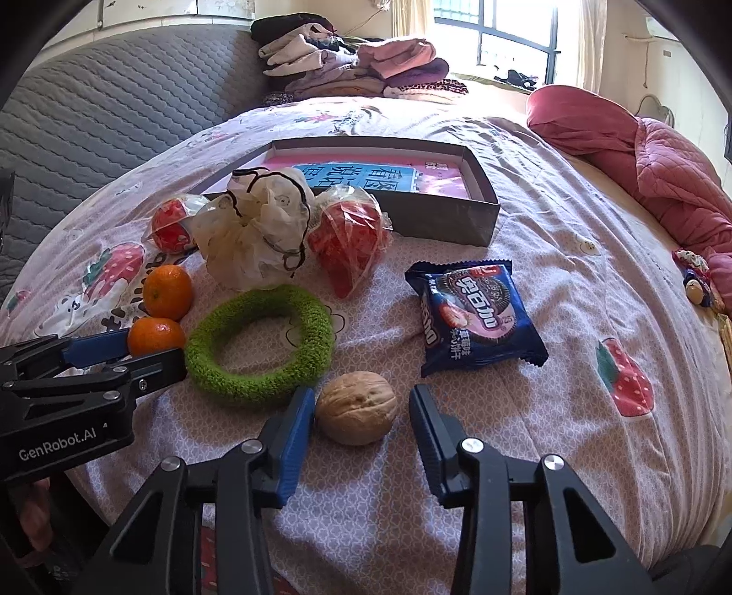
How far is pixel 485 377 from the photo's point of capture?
0.13 m

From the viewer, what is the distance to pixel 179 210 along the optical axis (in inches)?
7.04

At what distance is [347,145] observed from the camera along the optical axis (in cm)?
36.2

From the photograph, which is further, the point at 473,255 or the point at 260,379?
the point at 473,255

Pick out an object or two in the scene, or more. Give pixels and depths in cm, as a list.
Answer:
- bedspread [572,411]: 11.3 cm
- walnut [357,407]: 10.4 cm

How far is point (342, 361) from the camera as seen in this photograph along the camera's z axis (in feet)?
0.46

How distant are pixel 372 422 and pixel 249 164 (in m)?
0.38

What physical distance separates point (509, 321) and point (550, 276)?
95 mm

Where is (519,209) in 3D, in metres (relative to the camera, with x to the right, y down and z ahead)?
(0.165, -0.117, 0.248)

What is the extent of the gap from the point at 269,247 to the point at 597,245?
302mm

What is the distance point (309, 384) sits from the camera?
4.70 inches

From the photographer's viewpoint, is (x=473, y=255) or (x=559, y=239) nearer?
(x=473, y=255)

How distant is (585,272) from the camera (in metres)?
0.19

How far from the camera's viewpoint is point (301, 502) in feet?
0.31

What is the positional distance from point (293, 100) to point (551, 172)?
49.22 inches

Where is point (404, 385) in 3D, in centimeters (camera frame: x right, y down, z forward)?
(2.0, 3.2, 13.4)

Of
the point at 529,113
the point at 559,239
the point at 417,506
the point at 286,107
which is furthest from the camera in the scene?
the point at 286,107

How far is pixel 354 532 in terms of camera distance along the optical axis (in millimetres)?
85
